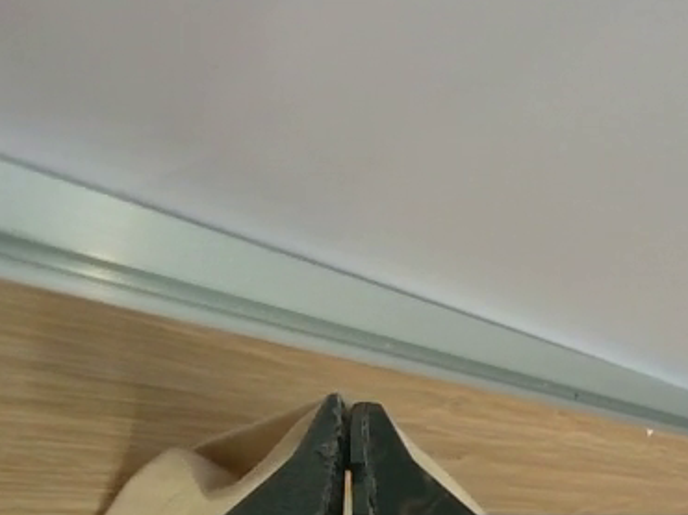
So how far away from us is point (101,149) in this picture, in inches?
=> 8.3
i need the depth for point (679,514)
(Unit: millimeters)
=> 447
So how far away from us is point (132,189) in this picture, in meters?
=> 0.234
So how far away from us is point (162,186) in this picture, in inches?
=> 9.1
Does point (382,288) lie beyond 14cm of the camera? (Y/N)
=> Y
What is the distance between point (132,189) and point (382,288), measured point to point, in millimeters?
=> 118
